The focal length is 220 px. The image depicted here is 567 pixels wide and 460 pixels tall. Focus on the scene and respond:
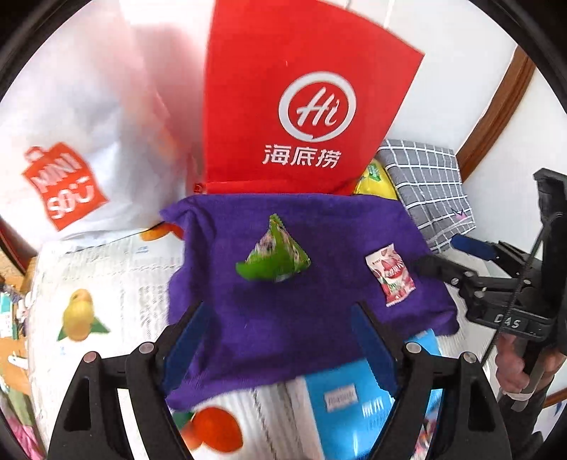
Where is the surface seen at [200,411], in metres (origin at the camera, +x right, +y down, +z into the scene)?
(-0.073, 0.152, 0.147)

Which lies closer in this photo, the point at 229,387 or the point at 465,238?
the point at 229,387

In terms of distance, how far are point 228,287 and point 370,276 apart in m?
0.180

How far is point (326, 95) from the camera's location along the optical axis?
174 mm

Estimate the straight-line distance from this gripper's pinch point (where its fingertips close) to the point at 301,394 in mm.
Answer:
83

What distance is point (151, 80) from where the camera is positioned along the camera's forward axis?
14.8 cm

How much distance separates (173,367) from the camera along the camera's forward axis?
0.068 metres

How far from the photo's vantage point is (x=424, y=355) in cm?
6.2

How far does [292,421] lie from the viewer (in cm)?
15.9

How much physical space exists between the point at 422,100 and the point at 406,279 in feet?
1.177

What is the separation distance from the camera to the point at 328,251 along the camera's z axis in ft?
0.913

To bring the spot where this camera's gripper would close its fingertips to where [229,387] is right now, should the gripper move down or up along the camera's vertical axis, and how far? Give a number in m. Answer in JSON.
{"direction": "down", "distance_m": 0.076}

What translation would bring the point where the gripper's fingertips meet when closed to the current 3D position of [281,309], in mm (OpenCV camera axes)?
(2, 32, 92)

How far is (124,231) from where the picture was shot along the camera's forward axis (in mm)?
221

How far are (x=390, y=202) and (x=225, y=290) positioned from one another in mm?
287

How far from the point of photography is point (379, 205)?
1.046 ft

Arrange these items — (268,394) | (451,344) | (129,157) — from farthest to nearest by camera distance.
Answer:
(451,344) → (268,394) → (129,157)

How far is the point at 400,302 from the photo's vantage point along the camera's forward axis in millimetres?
253

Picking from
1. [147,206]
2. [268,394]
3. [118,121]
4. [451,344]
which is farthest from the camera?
[451,344]

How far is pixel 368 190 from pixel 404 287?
16.5cm

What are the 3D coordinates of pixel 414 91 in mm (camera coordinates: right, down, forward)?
(255, -294, 275)

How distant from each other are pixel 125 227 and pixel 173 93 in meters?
0.184

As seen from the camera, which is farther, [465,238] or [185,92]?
[185,92]

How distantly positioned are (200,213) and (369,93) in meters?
0.234

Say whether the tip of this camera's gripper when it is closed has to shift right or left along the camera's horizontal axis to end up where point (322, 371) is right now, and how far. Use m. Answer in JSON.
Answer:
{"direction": "right", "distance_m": 0.033}

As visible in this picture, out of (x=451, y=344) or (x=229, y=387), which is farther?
(x=451, y=344)

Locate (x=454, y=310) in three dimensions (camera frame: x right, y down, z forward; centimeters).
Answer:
(24.5, 9.1, 22.4)
